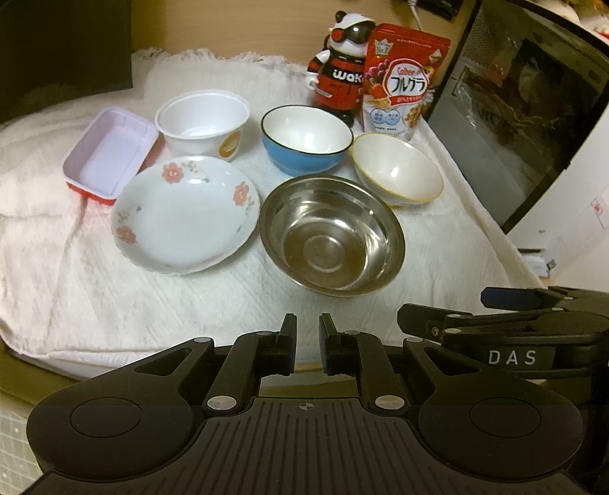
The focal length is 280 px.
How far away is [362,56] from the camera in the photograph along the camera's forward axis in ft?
1.320

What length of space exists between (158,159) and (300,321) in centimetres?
33.5

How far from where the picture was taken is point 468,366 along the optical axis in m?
0.071

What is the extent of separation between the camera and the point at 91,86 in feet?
1.101

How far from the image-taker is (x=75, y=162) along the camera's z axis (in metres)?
0.291

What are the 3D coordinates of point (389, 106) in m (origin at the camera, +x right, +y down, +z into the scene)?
(0.156, -0.275, 0.469)

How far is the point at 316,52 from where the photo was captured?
493mm

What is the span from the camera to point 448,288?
0.361 metres

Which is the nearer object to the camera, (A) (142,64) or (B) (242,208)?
(B) (242,208)

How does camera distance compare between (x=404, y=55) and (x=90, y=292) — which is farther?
(x=404, y=55)

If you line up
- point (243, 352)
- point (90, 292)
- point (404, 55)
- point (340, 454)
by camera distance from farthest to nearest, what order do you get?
1. point (404, 55)
2. point (90, 292)
3. point (243, 352)
4. point (340, 454)

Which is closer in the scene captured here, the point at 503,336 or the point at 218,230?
the point at 503,336

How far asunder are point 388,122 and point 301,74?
0.215 meters

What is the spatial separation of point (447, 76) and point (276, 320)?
1.958 ft

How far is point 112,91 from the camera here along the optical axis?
361mm

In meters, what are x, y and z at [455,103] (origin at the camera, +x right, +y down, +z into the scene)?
(0.322, -0.321, 0.490)

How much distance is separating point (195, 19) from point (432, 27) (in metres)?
0.502

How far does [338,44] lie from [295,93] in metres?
0.159

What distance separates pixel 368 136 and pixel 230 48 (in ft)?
1.142

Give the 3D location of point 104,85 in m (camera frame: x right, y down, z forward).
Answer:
(-0.362, -0.299, 0.346)

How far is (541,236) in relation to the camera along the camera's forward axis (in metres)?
0.396

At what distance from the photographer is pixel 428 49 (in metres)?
0.411

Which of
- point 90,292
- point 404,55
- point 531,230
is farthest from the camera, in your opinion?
point 404,55
